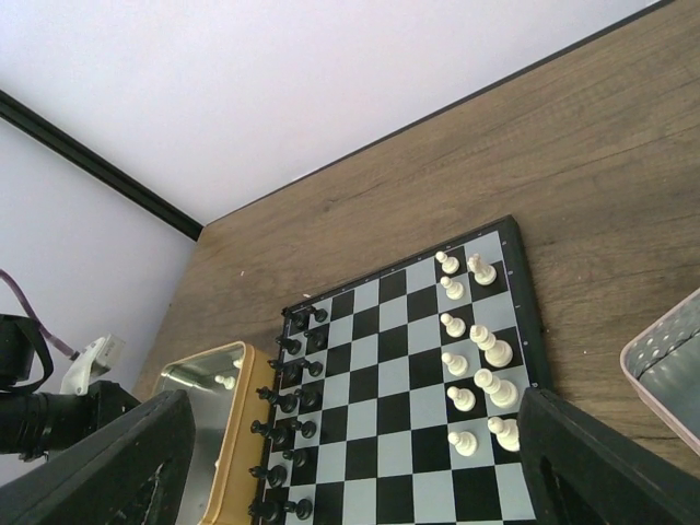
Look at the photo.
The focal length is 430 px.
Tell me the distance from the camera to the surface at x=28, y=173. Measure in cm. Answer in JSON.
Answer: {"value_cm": 72.7}
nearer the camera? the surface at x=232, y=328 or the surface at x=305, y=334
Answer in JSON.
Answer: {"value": "surface at x=305, y=334"}
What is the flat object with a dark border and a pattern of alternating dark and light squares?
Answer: It is a chessboard.
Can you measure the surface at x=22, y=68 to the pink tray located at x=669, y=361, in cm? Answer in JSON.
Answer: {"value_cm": 88.6}
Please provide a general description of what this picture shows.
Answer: The picture shows a chessboard with black and white pieces on a brown wood-patterned surface, with a container on either side and the dark jaws of a gripper in the foreground.
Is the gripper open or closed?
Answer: The gripper is open.
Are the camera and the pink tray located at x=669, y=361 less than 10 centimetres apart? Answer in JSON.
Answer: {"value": false}
